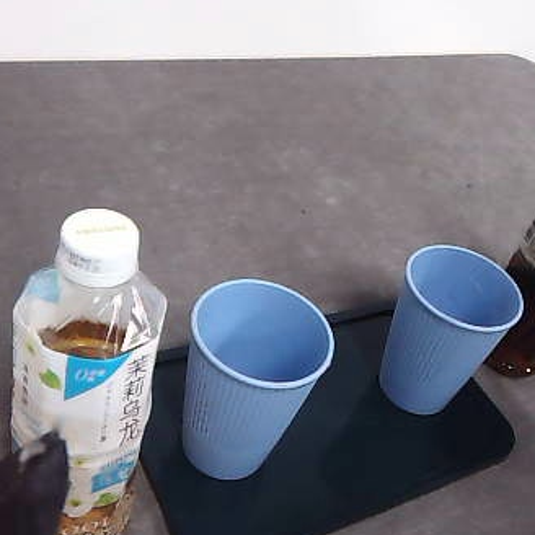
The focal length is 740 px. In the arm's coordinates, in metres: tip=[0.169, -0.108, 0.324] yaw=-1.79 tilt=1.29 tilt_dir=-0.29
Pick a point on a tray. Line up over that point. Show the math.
Tray: at (353, 457)
Going straight down, the gripper lands: below the picture
Error right in the picture ≈ 0.096 m
Error up in the picture ≈ 0.247 m
Picture right, in the arm's axes = (cos(yaw), sin(yaw)) = (cos(-1.79), sin(-1.79)) = (-0.217, -0.976)
Picture up, in the arm's axes = (-sin(yaw), cos(yaw)) = (0.976, -0.217)
Move = error right × picture right + error up × picture up = 0.096 × (-0.217, -0.976) + 0.247 × (0.976, -0.217) = (0.220, -0.147) m
Target = tip + move = (0.169, -0.108) + (0.220, -0.147) = (0.389, -0.255) m
Distance to move = √(0.220² + (-0.147)²) = 0.265 m
Lined up before the move (within 0.02 m)? 0.265 ≥ 0.02, so no
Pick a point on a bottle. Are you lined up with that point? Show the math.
Bottle: at (88, 312)
Going straight down, the gripper lands: below the picture
Error right in the picture ≈ -0.067 m
Error up in the picture ≈ 0.150 m
Picture right, in the arm's axes = (cos(yaw), sin(yaw)) = (cos(-1.79), sin(-1.79)) = (-0.217, -0.976)
Picture up, in the arm's axes = (-sin(yaw), cos(yaw)) = (0.976, -0.217)
Move = error right × picture right + error up × picture up = -0.067 × (-0.217, -0.976) + 0.150 × (0.976, -0.217) = (0.161, 0.033) m
Target = tip + move = (0.169, -0.108) + (0.161, 0.033) = (0.330, -0.075) m
Distance to move = √(0.161² + 0.033²) = 0.164 m
Lined up (within 0.02 m)? 0.164 ≥ 0.02, so no
